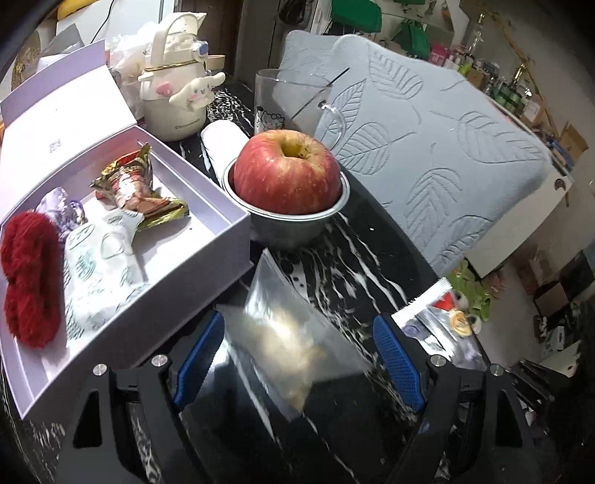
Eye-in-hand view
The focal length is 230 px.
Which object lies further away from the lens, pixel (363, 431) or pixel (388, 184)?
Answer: pixel (388, 184)
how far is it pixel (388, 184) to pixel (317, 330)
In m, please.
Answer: 0.284 metres
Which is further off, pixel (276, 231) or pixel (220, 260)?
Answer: pixel (276, 231)
